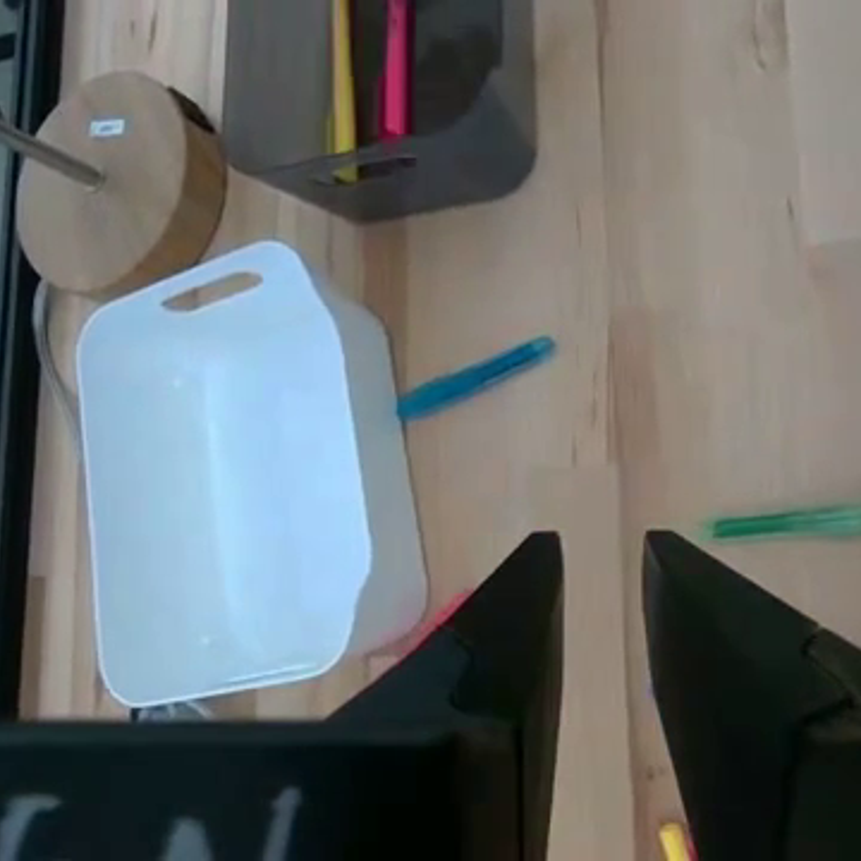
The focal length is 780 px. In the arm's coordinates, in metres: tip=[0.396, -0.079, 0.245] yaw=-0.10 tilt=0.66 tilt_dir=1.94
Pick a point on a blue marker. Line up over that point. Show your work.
Blue marker: pixel (448, 391)
Going straight down, the gripper lands at: (753, 605)
Error right in the image ≈ -0.145 m
Error up in the image ≈ 0.108 m
Image right, in the arm's axes = (cos(yaw), sin(yaw)) = (cos(-0.10), sin(-0.10)) = (0.995, -0.100)
Image up, in the arm's axes = (-sin(yaw), cos(yaw)) = (0.100, 0.995)
Move = error right × image right + error up × image up = -0.145 × (0.995, -0.100) + 0.108 × (0.100, 0.995) = (-0.133, 0.122) m
Goal = tip + move = (0.396, -0.079) + (-0.133, 0.122) = (0.263, 0.043) m
Length of the move = √((-0.133)² + 0.122²) = 0.180 m
Already lined up (within 0.02 m)? 0.180 ≥ 0.02, so no
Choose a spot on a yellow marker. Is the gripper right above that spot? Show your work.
Yellow marker: pixel (343, 99)
Going straight down, the gripper lands at: (753, 605)
Error right in the image ≈ -0.204 m
Error up in the image ≈ 0.279 m
Image right, in the arm's axes = (cos(yaw), sin(yaw)) = (cos(-0.10), sin(-0.10)) = (0.995, -0.100)
Image up, in the arm's axes = (-sin(yaw), cos(yaw)) = (0.100, 0.995)
Move = error right × image right + error up × image up = -0.204 × (0.995, -0.100) + 0.279 × (0.100, 0.995) = (-0.175, 0.298) m
Goal = tip + move = (0.396, -0.079) + (-0.175, 0.298) = (0.221, 0.219) m
Length of the move = √((-0.175)² + 0.298²) = 0.346 m
Lined up (within 0.02 m)? 0.346 ≥ 0.02, so no
